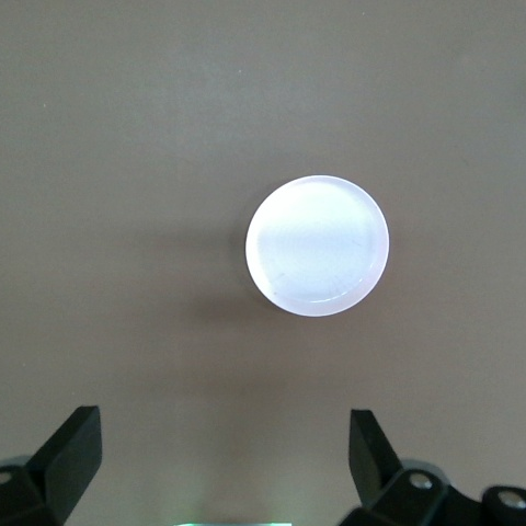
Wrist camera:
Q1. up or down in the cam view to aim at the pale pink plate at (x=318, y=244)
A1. Up.

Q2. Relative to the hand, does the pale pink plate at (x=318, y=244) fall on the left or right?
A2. Right.

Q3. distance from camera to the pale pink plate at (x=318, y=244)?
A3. About 55.8 cm.

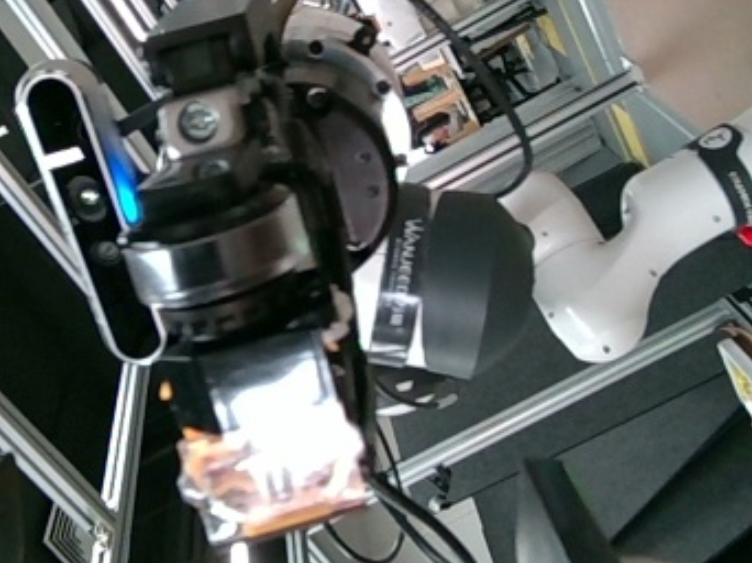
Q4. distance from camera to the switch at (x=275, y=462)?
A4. About 26.1 cm.

